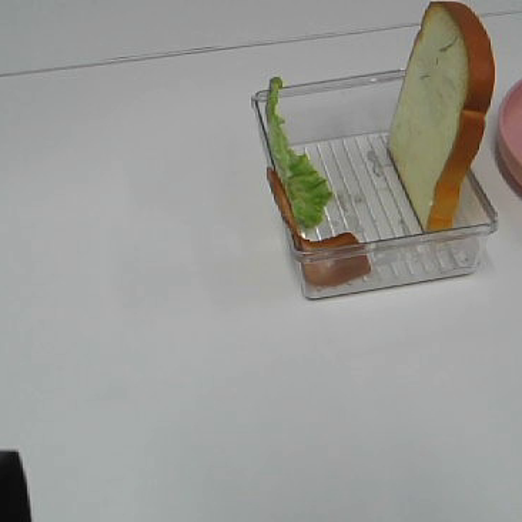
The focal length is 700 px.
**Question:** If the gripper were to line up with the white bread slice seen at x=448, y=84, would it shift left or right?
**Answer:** Right

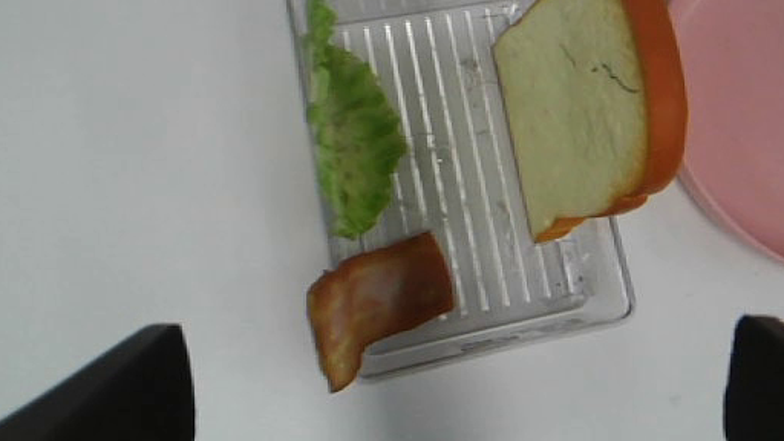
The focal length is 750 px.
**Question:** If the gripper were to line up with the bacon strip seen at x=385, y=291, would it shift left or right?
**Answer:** Left

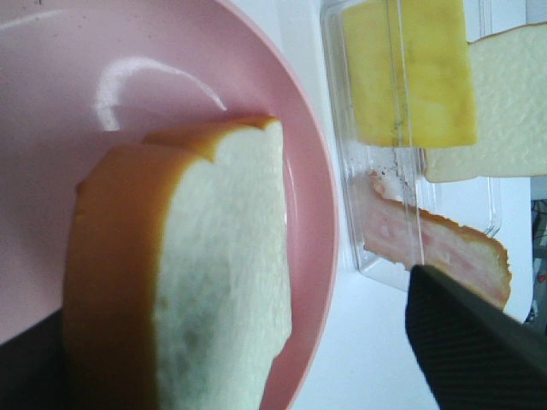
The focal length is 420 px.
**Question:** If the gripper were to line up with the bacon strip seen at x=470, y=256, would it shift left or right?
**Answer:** Right

